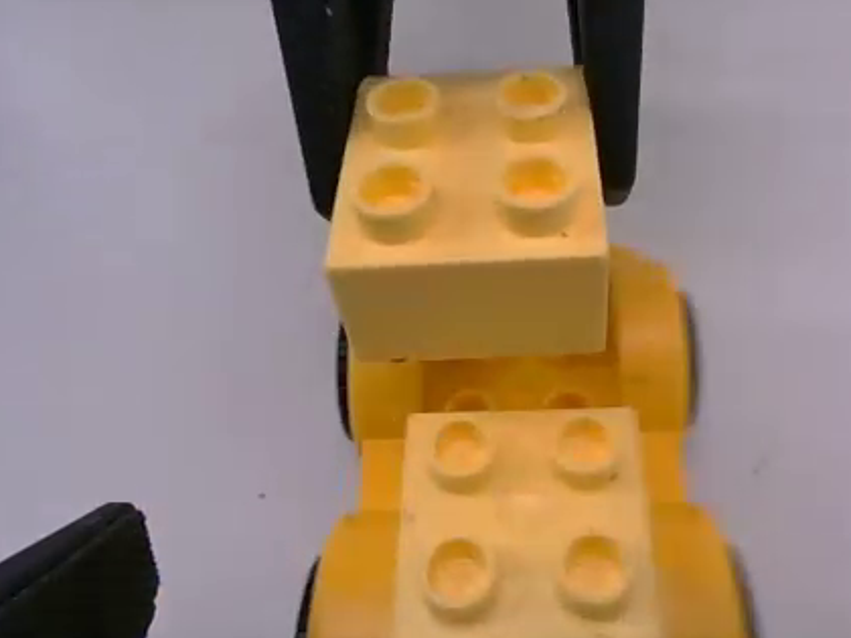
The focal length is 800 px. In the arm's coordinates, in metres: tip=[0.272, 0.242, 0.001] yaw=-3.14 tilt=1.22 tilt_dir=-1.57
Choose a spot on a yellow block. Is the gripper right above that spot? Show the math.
Yellow block: pixel (469, 306)
Going straight down, the gripper lands at: (533, 552)
Offset right in the picture ≈ -0.008 m
Offset up in the picture ≈ 0.019 m
Picture right, in the arm's axes = (cos(yaw), sin(yaw)) = (cos(-3.14), sin(-3.14)) = (-1.000, -0.002)
Picture up, in the arm's axes = (-sin(yaw), cos(yaw)) = (0.002, -1.000)
Move = offset right × picture right + offset up × picture up = -0.008 × (-1.000, -0.002) + 0.019 × (0.002, -1.000) = (0.008, -0.019) m
Target = tip + move = (0.272, 0.242) + (0.008, -0.019) = (0.280, 0.223) m
Distance to move = √(0.008² + (-0.019)²) = 0.021 m
Lined up (within 0.02 m)? 0.021 ≥ 0.02, so no
